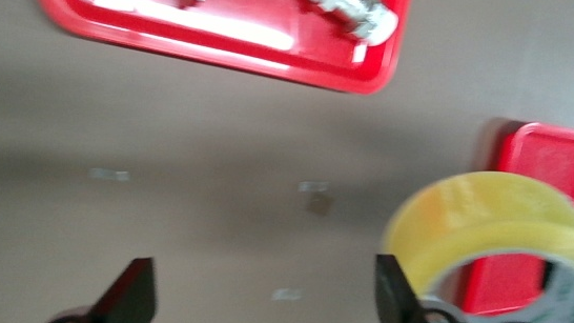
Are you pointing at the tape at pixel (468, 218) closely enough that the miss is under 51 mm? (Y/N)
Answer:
N
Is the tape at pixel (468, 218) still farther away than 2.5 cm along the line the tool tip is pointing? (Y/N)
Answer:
Y
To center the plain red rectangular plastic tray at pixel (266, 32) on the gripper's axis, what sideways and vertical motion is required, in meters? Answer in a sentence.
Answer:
The alignment correction needed for the plain red rectangular plastic tray at pixel (266, 32) in gripper coordinates is 0.016 m left and 0.121 m up.
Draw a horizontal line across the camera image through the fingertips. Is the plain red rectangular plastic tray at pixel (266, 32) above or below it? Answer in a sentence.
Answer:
In the camera image, the plain red rectangular plastic tray at pixel (266, 32) is above the fingertips.
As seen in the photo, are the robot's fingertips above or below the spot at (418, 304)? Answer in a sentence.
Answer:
The robot's fingertips appear above the spot at (418, 304) in the photo.
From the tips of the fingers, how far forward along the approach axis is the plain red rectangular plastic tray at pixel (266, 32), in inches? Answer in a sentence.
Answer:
The forward offset of the plain red rectangular plastic tray at pixel (266, 32) from the gripper's fingertips along the tool axis is 10.0 in.
